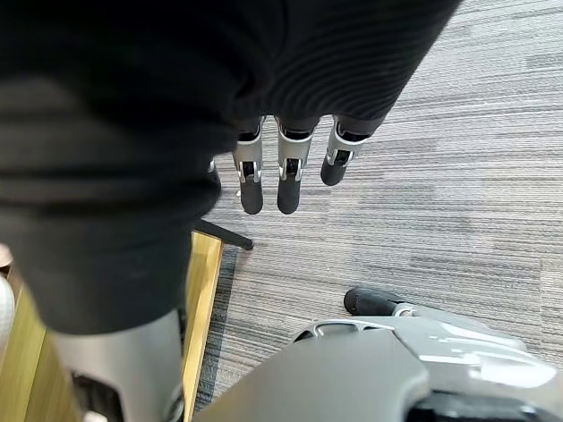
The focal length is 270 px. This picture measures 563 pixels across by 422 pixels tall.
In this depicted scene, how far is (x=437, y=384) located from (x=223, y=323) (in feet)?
1.793

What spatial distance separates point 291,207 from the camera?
0.190 m

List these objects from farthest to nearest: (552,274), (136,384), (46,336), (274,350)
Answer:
(274,350) > (552,274) > (46,336) > (136,384)

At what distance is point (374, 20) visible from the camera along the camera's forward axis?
0.053 metres

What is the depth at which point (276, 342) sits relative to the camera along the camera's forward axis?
517 millimetres

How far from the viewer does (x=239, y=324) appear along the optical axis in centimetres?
55.2

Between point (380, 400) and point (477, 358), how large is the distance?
2.9 centimetres

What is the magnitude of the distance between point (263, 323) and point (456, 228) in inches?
15.44

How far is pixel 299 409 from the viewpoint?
0.229 ft

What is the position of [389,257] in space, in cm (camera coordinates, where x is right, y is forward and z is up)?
(19.3, 48.6, -8.3)

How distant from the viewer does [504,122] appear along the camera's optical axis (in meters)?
0.478

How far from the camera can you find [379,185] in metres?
0.525

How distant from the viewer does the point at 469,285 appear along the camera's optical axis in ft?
1.425

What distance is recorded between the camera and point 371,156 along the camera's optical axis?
1.789ft

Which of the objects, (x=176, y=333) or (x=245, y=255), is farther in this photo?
(x=245, y=255)

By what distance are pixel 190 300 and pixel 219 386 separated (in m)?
0.197

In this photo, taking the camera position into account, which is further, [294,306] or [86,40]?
[294,306]

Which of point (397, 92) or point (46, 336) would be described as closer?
point (397, 92)

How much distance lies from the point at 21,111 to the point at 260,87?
4.3 centimetres

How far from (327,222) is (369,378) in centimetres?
46.7

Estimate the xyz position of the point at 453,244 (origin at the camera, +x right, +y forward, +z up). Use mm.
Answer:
(287, 458, -57)

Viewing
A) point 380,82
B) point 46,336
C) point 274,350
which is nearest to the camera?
point 380,82

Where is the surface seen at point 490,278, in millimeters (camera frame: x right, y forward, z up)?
(327, 428, -107)
